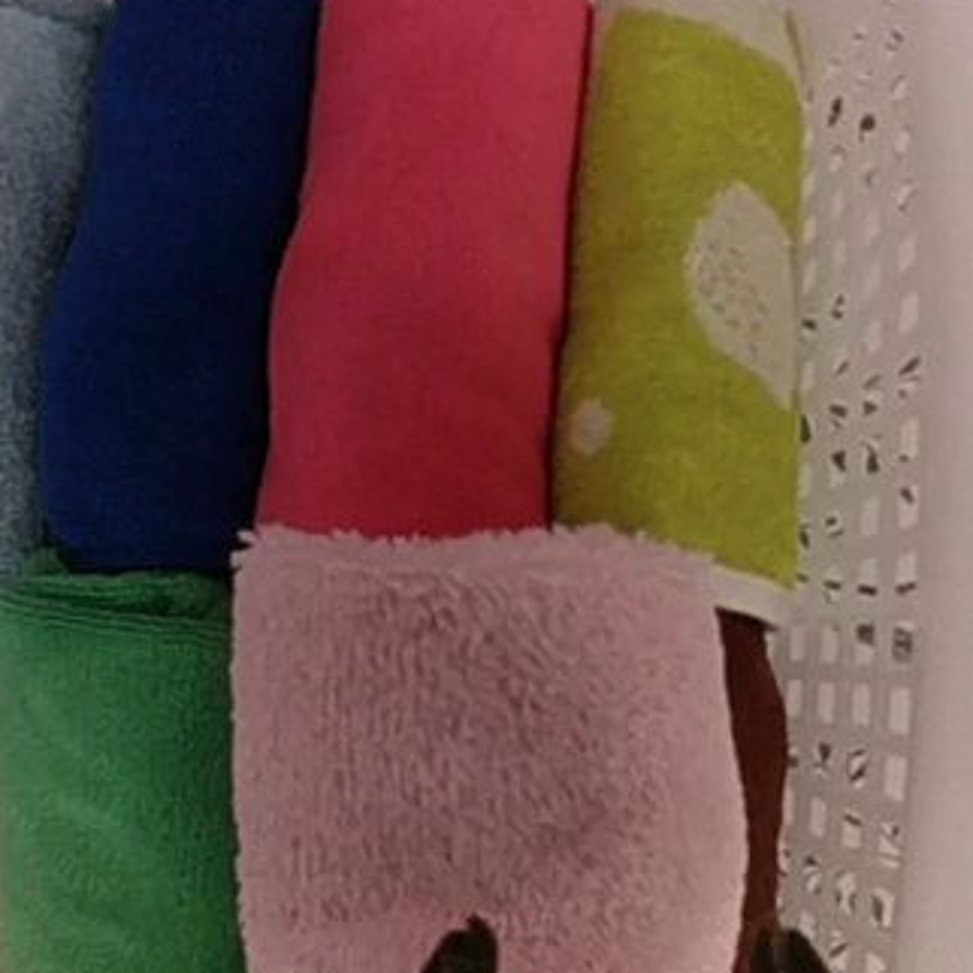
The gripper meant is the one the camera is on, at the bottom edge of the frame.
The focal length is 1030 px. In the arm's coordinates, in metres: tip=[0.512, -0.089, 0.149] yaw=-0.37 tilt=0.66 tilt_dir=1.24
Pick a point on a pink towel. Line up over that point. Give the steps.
Pink towel: at (484, 720)
Where the gripper would land: (630, 912)
Gap right in the image ~ -0.017 m
Gap up in the image ~ 0.025 m
Image right, in the arm's axes = (cos(yaw), sin(yaw)) = (cos(-0.37), sin(-0.37)) = (0.932, -0.362)
Image up, in the arm's axes = (-sin(yaw), cos(yaw)) = (0.362, 0.932)
Move = gap right * image right + gap up * image up = -0.017 * (0.932, -0.362) + 0.025 * (0.362, 0.932) = (-0.007, 0.029) m
Target = tip + move = (0.512, -0.089) + (-0.007, 0.029) = (0.505, -0.060) m
Distance to move = sqrt((-0.007)**2 + 0.029**2) = 0.030 m
Already lined up (within 0.02 m)? 0.030 >= 0.02, so no
